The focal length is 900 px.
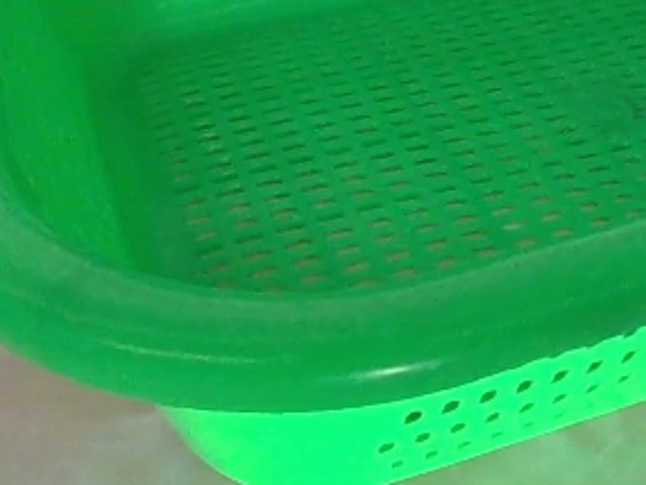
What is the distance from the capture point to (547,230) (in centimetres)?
24.6

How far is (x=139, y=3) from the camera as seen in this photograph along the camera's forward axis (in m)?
0.309

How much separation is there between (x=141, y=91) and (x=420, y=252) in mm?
116

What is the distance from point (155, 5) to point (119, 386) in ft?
0.751

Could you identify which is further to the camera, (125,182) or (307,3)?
(307,3)

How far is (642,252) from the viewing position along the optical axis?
4.42 inches

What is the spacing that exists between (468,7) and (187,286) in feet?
0.813

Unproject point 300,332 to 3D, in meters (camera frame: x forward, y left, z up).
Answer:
(0.106, 0.003, -0.011)

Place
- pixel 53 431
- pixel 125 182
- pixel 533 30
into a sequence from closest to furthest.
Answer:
pixel 53 431 → pixel 125 182 → pixel 533 30

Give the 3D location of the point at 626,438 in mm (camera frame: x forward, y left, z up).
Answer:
(204, -70, -45)

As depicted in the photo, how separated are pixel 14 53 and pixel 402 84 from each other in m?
0.145

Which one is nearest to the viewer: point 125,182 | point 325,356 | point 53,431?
point 325,356

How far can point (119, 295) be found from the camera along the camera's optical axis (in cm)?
11.1

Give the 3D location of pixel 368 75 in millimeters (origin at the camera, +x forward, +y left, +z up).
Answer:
(302, -15, 56)

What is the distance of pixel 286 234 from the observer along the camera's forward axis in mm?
248

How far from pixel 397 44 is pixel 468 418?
18.1 cm

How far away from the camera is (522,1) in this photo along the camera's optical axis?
33.3cm

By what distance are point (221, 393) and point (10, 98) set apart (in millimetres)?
82

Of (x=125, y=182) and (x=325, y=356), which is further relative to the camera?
(x=125, y=182)

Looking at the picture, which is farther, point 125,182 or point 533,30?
point 533,30

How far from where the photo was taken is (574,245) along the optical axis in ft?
0.374

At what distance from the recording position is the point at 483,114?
0.936 ft

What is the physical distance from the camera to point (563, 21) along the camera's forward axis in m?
0.324
